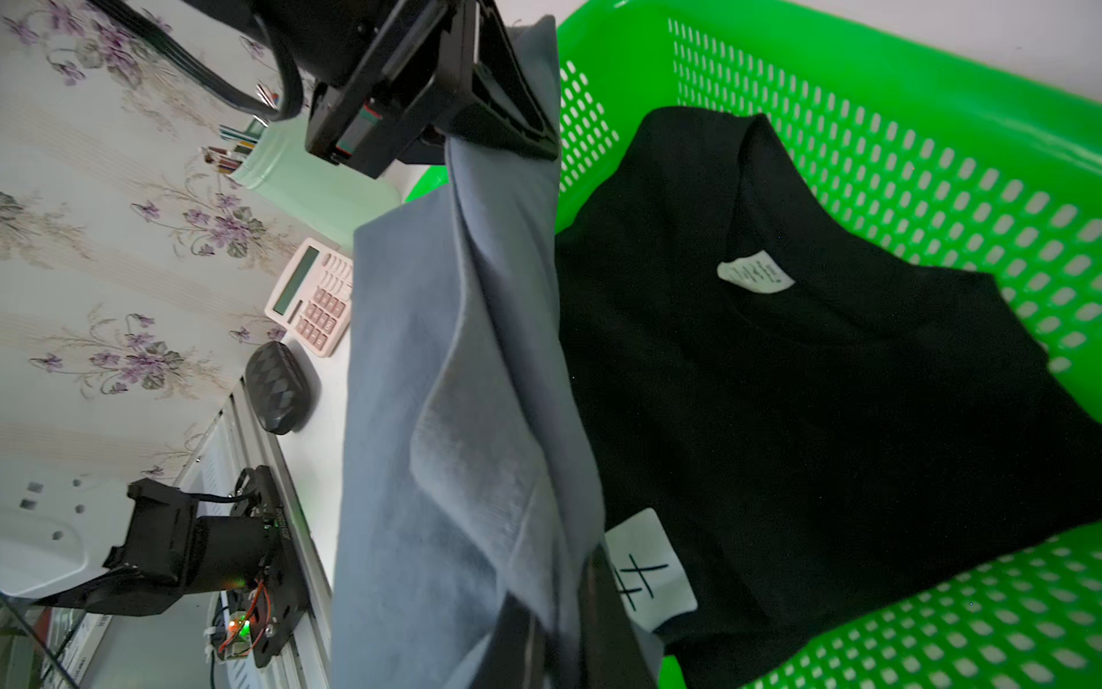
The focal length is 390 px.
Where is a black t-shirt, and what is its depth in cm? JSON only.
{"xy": [844, 429], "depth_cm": 17.7}
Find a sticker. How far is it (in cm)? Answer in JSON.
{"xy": [652, 582], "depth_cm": 19.1}
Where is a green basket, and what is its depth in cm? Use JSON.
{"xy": [943, 154], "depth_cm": 14.7}
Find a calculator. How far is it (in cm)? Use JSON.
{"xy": [307, 307], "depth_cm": 51.4}
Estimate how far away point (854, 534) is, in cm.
16.4
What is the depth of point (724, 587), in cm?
17.9
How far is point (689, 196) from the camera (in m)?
0.257
